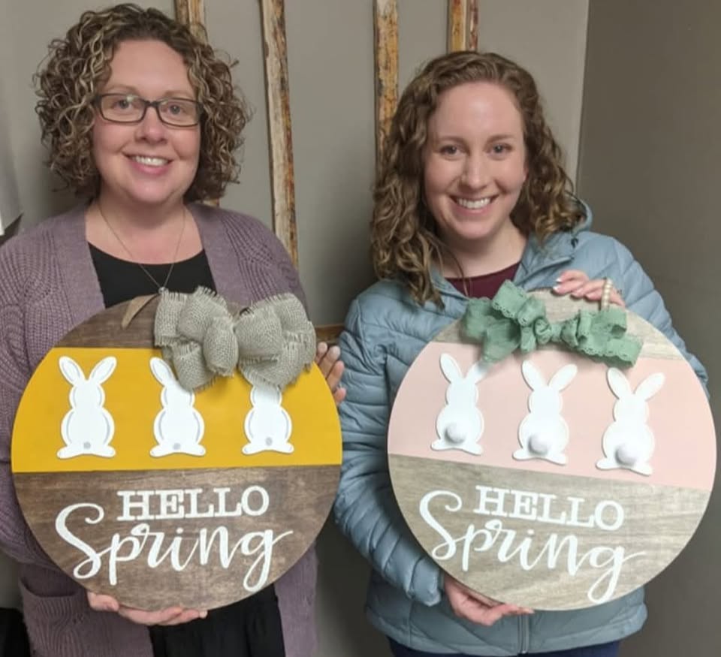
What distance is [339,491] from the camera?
1172mm

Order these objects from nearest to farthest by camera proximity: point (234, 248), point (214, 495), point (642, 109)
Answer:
point (214, 495)
point (234, 248)
point (642, 109)

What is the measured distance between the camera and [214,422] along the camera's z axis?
3.14 ft

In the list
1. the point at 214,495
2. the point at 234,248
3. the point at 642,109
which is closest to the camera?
the point at 214,495

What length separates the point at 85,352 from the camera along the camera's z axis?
94 centimetres

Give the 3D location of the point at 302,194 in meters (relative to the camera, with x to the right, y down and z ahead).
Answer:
(-0.12, -0.28, 1.49)

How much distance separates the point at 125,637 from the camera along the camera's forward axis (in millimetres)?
1089

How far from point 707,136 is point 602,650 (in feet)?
2.91

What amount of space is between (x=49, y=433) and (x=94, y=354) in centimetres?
12

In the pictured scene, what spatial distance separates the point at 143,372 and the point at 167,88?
42 cm

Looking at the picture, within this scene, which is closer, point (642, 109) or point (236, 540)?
point (236, 540)

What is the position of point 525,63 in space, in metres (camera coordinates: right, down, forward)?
(0.36, -0.57, 1.55)

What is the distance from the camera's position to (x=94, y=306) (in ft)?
3.38

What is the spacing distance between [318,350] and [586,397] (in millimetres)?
385

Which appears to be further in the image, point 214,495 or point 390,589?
point 390,589

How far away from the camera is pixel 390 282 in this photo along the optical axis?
47.3 inches

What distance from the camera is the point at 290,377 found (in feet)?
3.13

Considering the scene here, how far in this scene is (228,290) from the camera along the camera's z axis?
1.11 meters

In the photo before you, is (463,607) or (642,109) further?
(642,109)

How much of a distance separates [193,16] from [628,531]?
114cm

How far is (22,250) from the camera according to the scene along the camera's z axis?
1.05 meters

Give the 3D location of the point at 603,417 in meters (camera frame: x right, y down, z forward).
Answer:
(0.33, 0.12, 0.97)

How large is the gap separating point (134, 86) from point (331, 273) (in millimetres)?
633
